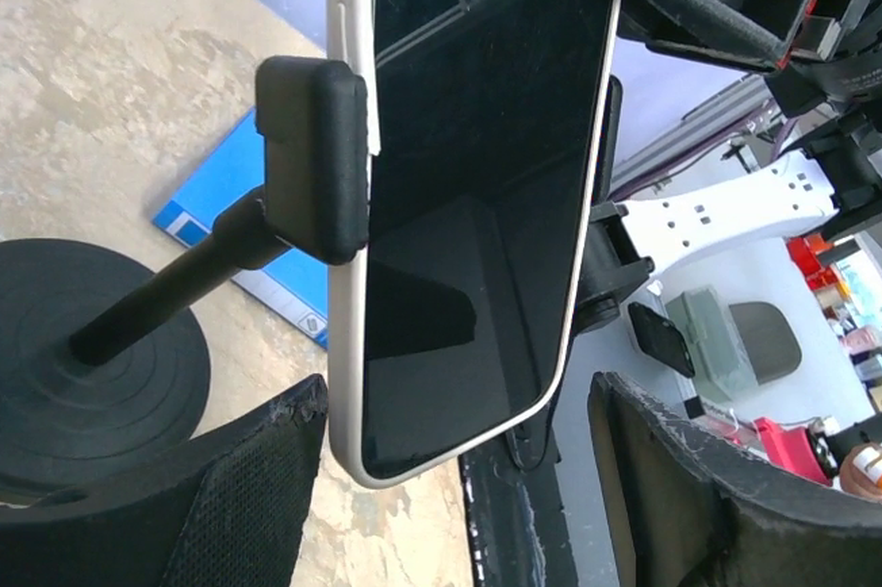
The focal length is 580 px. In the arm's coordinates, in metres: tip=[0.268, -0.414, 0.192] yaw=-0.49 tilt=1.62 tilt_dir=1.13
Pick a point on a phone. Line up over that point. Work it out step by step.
Phone: pixel (453, 295)
Spot straight below the gripper: (469, 385)
Offset right in the picture ≈ -0.020 m
Offset up in the picture ≈ 0.008 m
Picture right, in the arm's axes = (cos(yaw), sin(yaw)) = (cos(-0.49), sin(-0.49)) = (0.882, -0.471)
Picture up, in the arm's axes = (-sin(yaw), cos(yaw)) = (0.471, 0.882)
Move = offset right × picture right + offset up × picture up = -0.020 × (0.882, -0.471) + 0.008 × (0.471, 0.882) = (-0.014, 0.016) m
Goal = tip + move = (0.268, -0.414) + (-0.014, 0.016) = (0.254, -0.398) m
Distance to move = √((-0.014)² + 0.016²) = 0.021 m
Lined up before the move (within 0.02 m)? 0.021 ≥ 0.02, so no
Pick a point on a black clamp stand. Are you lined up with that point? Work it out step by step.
Black clamp stand: pixel (62, 375)
Spot straight below the gripper: (469, 385)
Offset right in the picture ≈ -0.065 m
Offset up in the picture ≈ 0.052 m
Picture right, in the arm's axes = (cos(yaw), sin(yaw)) = (cos(-0.49), sin(-0.49)) = (0.882, -0.471)
Picture up, in the arm's axes = (-sin(yaw), cos(yaw)) = (0.471, 0.882)
Move = offset right × picture right + offset up × picture up = -0.065 × (0.882, -0.471) + 0.052 × (0.471, 0.882) = (-0.033, 0.076) m
Goal = tip + move = (0.268, -0.414) + (-0.033, 0.076) = (0.235, -0.338) m
Distance to move = √((-0.033)² + 0.076²) = 0.083 m
Lined up (within 0.02 m)? 0.083 ≥ 0.02, so no
